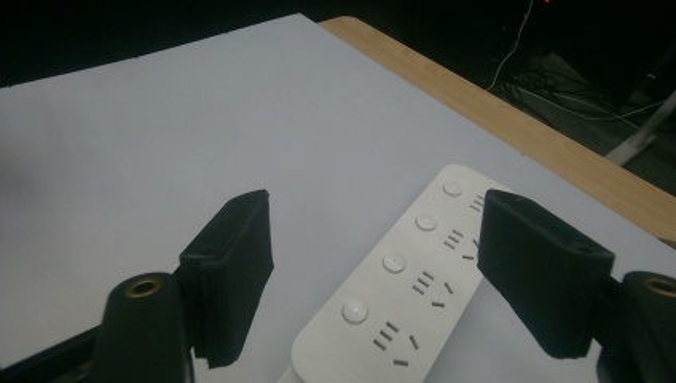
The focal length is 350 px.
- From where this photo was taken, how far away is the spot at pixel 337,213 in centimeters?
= 29.1
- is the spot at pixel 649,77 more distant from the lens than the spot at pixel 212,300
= Yes
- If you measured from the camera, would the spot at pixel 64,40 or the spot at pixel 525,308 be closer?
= spot at pixel 525,308
